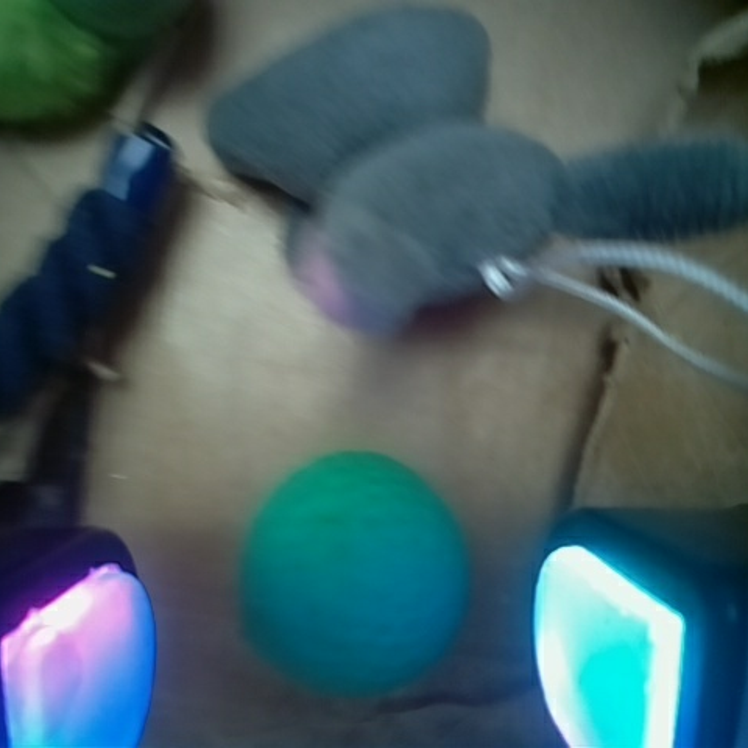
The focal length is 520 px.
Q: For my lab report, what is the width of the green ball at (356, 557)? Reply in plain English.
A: About 37 mm, judging by the image.
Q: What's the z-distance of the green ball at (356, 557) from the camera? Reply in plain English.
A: The depth is 76 mm.
